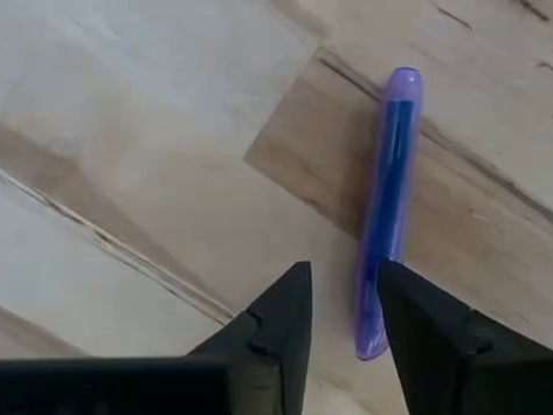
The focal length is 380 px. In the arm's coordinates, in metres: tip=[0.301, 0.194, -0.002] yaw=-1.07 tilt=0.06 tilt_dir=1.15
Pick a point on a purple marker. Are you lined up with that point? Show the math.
Purple marker: at (384, 218)
Where the gripper would land: (349, 268)
Offset right in the picture ≈ 0.009 m
Offset up in the picture ≈ 0.017 m
Picture right, in the arm's axes = (cos(yaw), sin(yaw)) = (cos(-1.07), sin(-1.07)) = (0.480, -0.877)
Picture up, in the arm's axes = (-sin(yaw), cos(yaw)) = (0.877, 0.480)
Move = offset right × picture right + offset up × picture up = 0.009 × (0.480, -0.877) + 0.017 × (0.877, 0.480) = (0.019, 0.000) m
Target = tip + move = (0.301, 0.194) + (0.019, 0.000) = (0.320, 0.194) m
Distance to move = √(0.019² + 0.000²) = 0.019 m
Lined up (within 0.02 m)? 0.019 < 0.02, so yes
